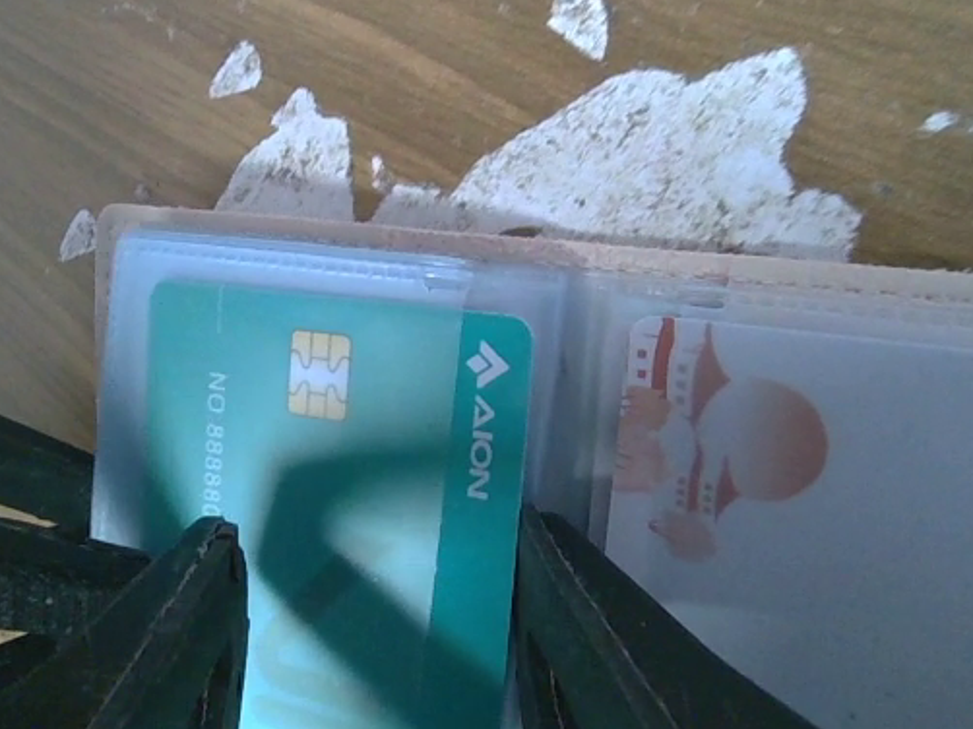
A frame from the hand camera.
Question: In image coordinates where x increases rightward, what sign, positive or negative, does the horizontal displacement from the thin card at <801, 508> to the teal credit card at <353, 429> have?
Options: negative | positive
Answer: negative

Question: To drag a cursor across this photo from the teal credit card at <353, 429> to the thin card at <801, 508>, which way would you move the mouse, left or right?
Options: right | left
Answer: right

